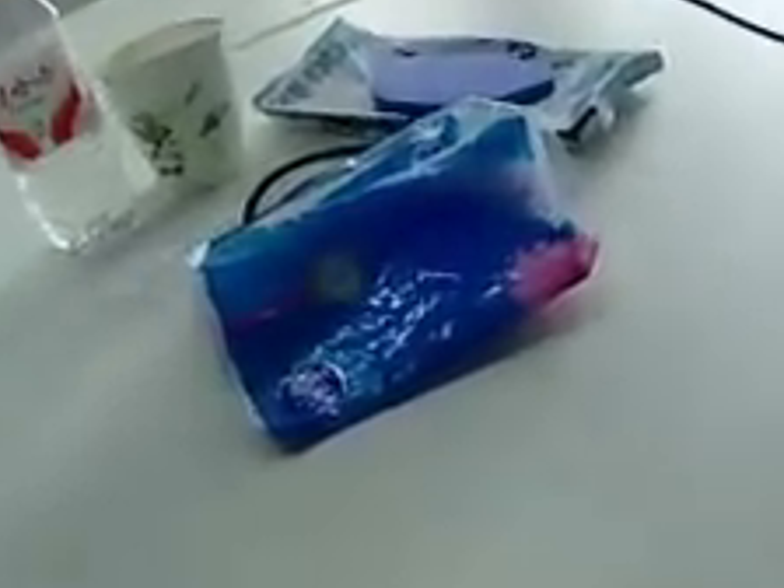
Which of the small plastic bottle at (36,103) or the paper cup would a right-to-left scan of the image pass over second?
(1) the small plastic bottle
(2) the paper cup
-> 1
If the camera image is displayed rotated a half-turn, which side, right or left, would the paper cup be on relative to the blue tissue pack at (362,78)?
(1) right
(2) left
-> 1
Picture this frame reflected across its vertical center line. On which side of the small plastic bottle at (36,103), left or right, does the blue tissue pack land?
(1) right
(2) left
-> 2
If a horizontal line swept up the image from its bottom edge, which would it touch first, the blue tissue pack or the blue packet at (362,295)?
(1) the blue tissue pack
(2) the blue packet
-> 2
